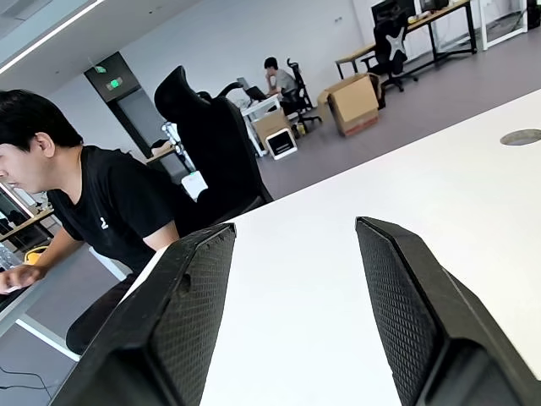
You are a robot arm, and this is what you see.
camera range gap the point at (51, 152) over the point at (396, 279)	72 cm
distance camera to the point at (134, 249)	90 cm
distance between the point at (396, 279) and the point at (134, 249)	100 cm
